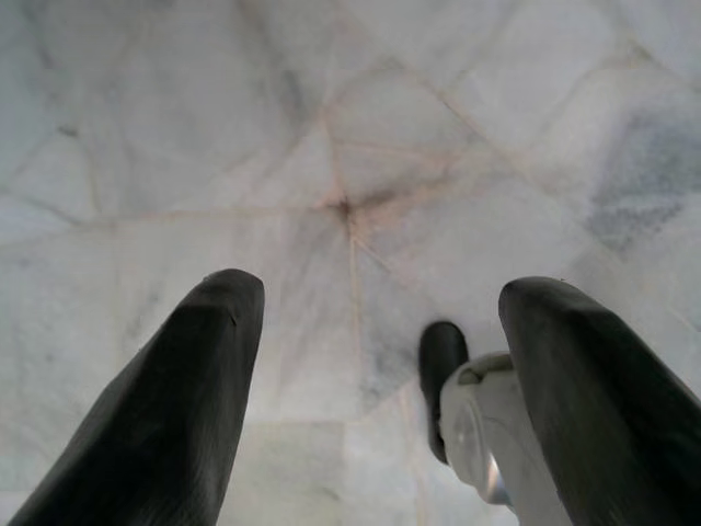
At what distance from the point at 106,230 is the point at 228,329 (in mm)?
702

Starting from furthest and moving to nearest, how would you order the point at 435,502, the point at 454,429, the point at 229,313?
the point at 435,502 > the point at 454,429 > the point at 229,313

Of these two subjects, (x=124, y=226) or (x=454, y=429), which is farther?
(x=124, y=226)

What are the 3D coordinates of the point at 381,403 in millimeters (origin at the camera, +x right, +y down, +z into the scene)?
(39, 198, 637)

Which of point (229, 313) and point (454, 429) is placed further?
point (454, 429)

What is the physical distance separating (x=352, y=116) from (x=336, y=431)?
1.502 ft

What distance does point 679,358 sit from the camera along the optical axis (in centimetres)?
61.7

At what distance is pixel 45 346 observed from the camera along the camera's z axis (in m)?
0.678

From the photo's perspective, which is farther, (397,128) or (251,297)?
(397,128)

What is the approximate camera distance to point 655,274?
627 mm

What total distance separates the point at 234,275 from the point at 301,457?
615 mm

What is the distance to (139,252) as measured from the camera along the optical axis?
670mm

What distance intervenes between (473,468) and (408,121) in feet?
1.621

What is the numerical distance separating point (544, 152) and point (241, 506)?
67.3 centimetres

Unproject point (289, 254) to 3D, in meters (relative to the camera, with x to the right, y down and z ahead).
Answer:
(-0.094, -0.014, 0.656)

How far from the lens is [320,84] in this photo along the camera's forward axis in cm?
66.7

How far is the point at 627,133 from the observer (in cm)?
64.1

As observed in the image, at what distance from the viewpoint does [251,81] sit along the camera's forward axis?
676 millimetres

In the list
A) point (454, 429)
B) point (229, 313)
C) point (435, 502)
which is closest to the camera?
point (229, 313)

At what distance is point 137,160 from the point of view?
680mm

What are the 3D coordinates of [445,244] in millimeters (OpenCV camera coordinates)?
(130, -28, 643)

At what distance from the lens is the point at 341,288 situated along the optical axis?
65.0cm

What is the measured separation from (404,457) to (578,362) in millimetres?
617
